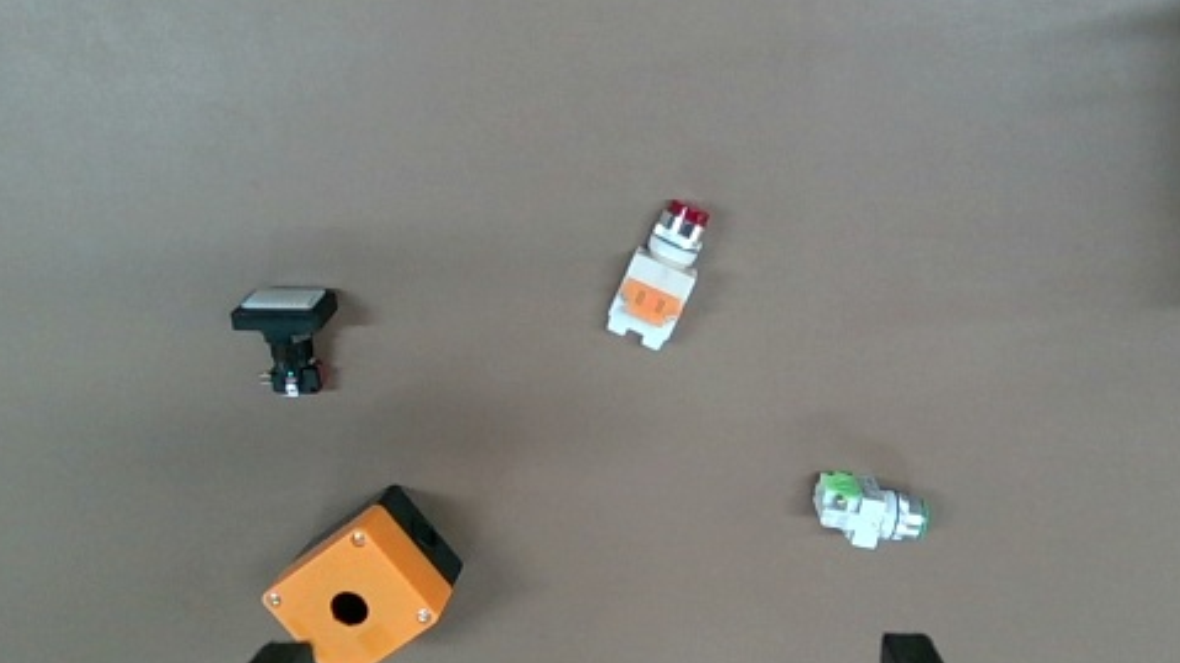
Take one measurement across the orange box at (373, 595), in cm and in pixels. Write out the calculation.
Real span ≈ 7.4 cm
Edges: (326, 538), (411, 640)
Span in the image = √((411 - 326)² + (640 - 538)²) = 133 px
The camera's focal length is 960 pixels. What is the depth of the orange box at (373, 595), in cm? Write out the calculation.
Depth = focal length · real span / span in the image = 960 · 7.4 / 133 = 53.4 cm
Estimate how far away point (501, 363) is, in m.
0.573
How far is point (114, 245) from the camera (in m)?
0.562
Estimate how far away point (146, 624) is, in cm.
61.8
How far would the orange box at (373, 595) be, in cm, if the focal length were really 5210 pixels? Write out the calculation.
Depth = focal length · real span / span in the image = 5210 · 7.4 / 133 = 289.9 cm
